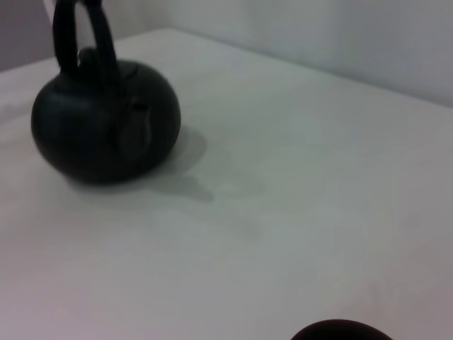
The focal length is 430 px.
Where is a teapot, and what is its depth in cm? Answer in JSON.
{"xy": [106, 120], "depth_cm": 33.8}
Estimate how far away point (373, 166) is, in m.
0.36
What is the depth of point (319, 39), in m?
0.54
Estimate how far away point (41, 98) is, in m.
0.37
